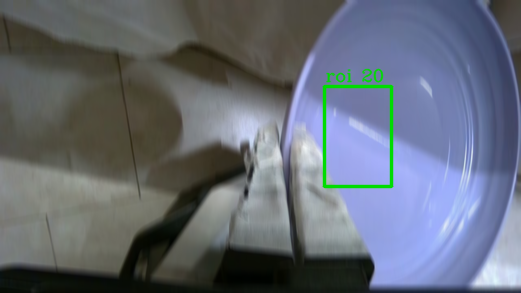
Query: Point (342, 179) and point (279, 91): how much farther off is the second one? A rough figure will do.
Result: 0.53 metres
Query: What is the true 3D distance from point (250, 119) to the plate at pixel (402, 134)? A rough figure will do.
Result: 0.52 metres
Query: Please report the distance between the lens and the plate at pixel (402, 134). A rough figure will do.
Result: 0.18 metres
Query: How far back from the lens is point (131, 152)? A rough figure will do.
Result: 0.58 metres
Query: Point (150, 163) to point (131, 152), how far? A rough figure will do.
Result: 0.05 metres
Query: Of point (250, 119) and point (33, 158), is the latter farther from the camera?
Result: no
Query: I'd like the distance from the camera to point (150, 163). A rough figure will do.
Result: 0.60 metres
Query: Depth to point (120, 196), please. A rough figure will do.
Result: 0.58 metres
